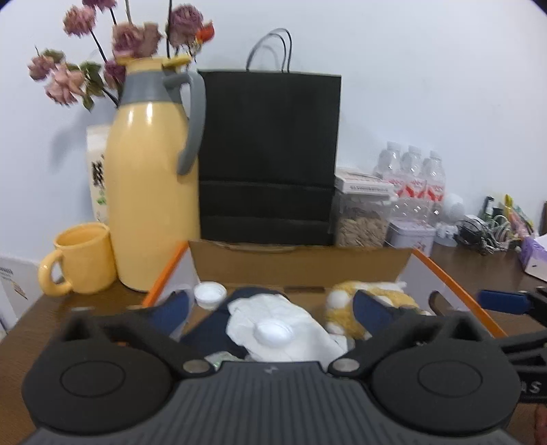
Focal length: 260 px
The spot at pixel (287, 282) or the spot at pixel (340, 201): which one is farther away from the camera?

the spot at pixel (340, 201)

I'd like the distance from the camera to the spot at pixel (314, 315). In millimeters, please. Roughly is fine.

about 305 millimetres

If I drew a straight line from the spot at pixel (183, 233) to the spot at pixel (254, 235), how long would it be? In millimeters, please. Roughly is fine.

about 161 millimetres

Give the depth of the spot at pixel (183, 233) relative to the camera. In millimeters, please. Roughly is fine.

about 325 millimetres

